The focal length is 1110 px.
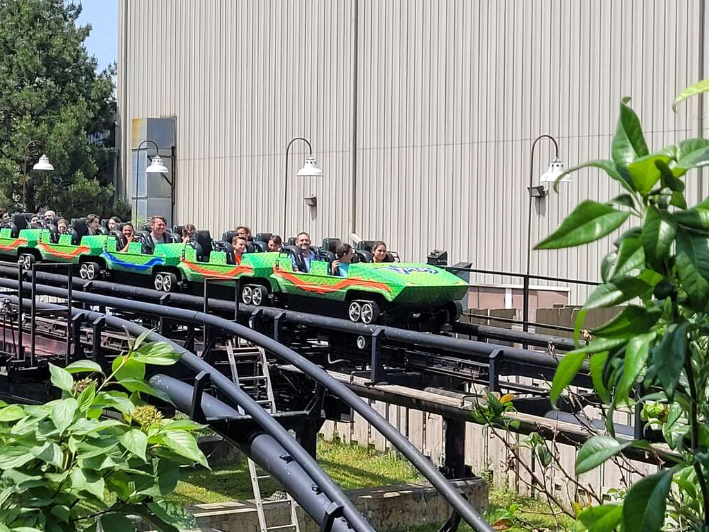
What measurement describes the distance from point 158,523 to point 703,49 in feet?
67.1

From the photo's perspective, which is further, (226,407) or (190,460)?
(226,407)

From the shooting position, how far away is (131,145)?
36685 mm

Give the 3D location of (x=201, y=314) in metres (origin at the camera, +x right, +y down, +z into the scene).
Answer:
(-1.11, 0.35, 8.06)

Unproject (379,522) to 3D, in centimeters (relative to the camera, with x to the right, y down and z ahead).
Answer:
(25, 258, 1112)

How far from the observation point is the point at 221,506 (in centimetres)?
1101

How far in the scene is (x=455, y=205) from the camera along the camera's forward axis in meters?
25.7

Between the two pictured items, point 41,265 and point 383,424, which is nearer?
point 383,424

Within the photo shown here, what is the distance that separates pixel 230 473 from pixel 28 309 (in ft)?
13.9

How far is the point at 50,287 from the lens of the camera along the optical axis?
35.9 feet

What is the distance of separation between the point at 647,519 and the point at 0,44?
46410 millimetres

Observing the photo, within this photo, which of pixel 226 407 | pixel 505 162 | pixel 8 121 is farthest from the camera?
pixel 8 121

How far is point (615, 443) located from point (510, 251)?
2329 centimetres

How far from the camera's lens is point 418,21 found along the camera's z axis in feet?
87.0

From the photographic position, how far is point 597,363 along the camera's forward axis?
4.73 ft

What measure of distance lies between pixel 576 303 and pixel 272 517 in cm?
1324

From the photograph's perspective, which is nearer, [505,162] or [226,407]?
[226,407]

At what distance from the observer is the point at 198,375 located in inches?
235

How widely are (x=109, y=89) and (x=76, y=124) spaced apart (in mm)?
3419

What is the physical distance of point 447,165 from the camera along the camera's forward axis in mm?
25929

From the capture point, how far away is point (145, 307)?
10.0 metres

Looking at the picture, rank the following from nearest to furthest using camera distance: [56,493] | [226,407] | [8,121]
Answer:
1. [56,493]
2. [226,407]
3. [8,121]

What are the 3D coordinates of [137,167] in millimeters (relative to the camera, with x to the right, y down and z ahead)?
(-6273, -2831, 32133)
